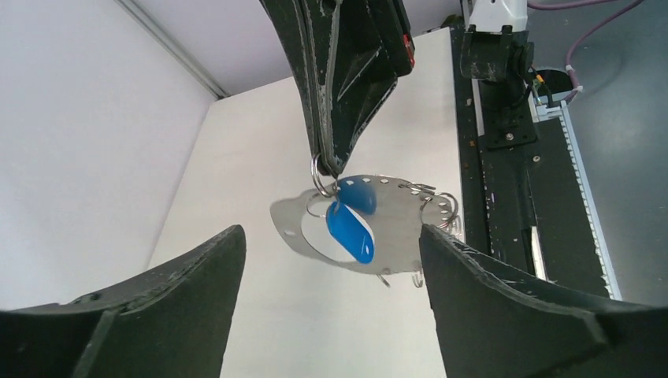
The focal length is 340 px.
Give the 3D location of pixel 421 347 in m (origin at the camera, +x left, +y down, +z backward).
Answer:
(-0.115, 0.211, -0.451)

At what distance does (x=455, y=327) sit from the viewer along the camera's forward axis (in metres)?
0.107

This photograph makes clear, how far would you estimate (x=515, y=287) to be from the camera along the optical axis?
80mm

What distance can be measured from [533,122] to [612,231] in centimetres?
19.3

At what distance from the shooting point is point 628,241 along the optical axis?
0.401 meters

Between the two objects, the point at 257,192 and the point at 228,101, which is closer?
the point at 257,192

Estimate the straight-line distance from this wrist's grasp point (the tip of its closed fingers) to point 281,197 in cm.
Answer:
56.4

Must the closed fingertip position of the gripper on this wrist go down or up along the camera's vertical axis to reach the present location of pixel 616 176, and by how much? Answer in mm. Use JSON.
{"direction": "up", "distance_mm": 35}

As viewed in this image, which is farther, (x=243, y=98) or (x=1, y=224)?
(x=243, y=98)

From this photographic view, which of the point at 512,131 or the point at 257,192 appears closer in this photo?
the point at 512,131

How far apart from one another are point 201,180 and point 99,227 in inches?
9.40

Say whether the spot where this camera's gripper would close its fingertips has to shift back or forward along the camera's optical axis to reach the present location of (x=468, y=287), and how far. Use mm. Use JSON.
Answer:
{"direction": "back", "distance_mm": 53}

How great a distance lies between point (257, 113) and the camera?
2.921 ft

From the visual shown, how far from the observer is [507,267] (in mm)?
97

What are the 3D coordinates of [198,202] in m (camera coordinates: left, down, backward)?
(0.332, 0.030, -0.819)

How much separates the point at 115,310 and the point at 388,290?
1.575ft

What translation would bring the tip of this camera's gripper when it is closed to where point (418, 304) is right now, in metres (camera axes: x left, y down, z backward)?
(-0.119, 0.144, -0.331)

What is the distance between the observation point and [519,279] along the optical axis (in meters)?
0.087

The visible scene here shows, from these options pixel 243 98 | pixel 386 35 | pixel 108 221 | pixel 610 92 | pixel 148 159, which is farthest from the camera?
pixel 243 98

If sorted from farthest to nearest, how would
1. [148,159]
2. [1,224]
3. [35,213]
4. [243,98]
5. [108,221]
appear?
[243,98]
[148,159]
[108,221]
[35,213]
[1,224]

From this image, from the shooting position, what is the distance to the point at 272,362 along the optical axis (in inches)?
21.08

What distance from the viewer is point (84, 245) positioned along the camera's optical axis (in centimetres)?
68.3

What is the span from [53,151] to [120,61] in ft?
0.897

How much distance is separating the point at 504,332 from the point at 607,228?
0.453 metres

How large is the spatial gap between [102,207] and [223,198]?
250mm

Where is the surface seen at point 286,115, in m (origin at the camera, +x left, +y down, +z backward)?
(0.122, -0.184, -0.833)

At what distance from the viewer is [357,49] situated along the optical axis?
0.195 metres
